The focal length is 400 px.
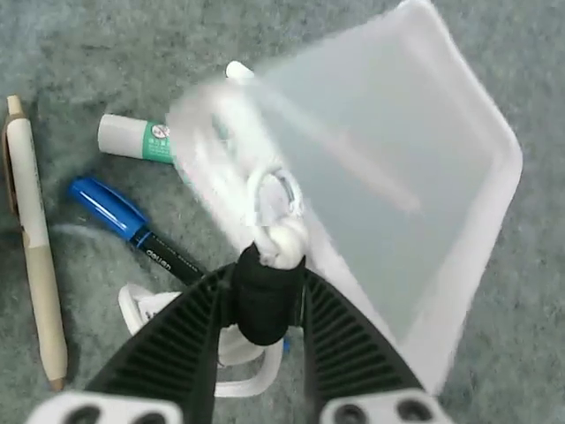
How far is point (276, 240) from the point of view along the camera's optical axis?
10.8cm

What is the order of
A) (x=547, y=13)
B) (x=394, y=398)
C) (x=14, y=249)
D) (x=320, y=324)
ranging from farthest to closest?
1. (x=547, y=13)
2. (x=14, y=249)
3. (x=320, y=324)
4. (x=394, y=398)

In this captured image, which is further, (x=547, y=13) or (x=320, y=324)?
(x=547, y=13)

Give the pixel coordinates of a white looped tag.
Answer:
[152, 303]

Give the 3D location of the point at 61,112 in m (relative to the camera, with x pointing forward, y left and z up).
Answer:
(0.218, 0.125, 0.054)

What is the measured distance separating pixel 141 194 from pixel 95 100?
5.9 cm

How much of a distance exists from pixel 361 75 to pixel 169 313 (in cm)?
22.3

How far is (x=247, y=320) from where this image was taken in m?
0.12

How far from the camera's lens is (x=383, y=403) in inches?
2.99

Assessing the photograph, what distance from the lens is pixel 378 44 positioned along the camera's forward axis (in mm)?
282

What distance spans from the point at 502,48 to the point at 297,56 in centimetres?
17.8

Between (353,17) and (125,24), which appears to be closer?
(125,24)

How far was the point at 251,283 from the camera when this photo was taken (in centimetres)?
11.1

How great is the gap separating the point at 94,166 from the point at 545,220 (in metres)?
0.30

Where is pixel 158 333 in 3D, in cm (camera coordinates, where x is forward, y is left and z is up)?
(9.1, 3.0, -2.8)

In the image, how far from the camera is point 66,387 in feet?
0.63

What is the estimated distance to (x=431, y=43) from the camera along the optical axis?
29.8 centimetres

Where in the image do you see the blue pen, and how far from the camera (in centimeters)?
(109, 208), 20.7 centimeters

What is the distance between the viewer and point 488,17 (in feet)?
1.06
